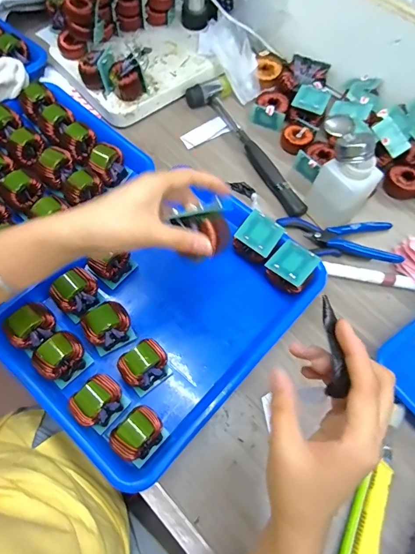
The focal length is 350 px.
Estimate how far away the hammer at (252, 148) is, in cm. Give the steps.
Edge pixels: (197, 83), (289, 216)
True size across the view ≈ 23.1 cm
Size in the image = √((289 − 197)² + (216 − 83)²) = 162 px
Distance from the camera = focal length × true size / size in the image = 350 × 23.1 / 162 = 49.9 cm
